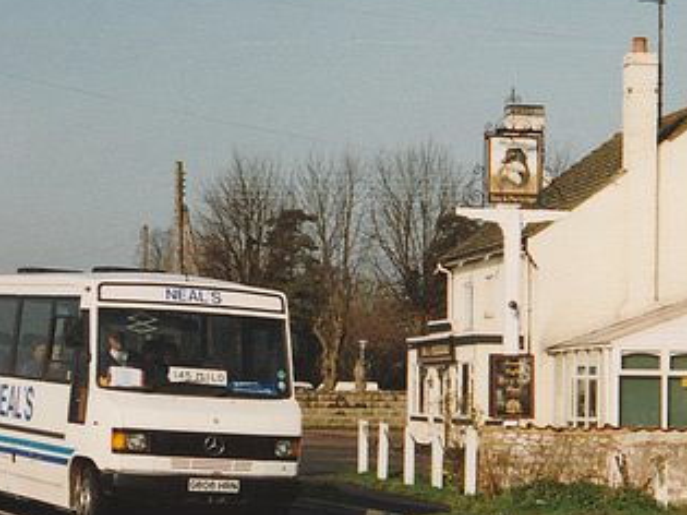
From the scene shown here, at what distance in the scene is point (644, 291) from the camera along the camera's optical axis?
4250 cm

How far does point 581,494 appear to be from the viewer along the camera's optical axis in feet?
75.4

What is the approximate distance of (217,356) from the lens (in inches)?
723

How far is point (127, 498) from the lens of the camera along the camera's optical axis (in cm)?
1740

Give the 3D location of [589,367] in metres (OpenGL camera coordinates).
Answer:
(6.27, -2.80, -38.50)

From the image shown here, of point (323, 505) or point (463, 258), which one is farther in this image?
point (463, 258)

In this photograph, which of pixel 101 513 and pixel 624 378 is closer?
pixel 101 513

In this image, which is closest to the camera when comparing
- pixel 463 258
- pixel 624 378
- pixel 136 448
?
pixel 136 448

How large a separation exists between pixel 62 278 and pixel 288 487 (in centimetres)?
400

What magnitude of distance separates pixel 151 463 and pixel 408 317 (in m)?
61.1

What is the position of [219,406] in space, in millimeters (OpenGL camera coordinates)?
(-1452, -1749, -17934)

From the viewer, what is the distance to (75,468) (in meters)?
18.4

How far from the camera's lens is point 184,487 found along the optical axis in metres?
17.5

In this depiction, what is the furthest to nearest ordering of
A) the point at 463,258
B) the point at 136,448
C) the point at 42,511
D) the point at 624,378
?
the point at 463,258, the point at 624,378, the point at 42,511, the point at 136,448

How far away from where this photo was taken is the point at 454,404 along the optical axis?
42662 millimetres

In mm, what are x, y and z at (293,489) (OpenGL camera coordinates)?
(-606, -2796, -18351)

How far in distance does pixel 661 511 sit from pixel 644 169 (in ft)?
75.3

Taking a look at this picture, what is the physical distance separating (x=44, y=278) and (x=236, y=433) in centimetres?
393

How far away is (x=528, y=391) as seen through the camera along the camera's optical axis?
1643 inches

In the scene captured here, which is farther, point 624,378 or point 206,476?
point 624,378

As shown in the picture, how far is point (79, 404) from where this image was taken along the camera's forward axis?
1803cm

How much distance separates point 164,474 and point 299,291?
6017cm

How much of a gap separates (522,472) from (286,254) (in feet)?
175
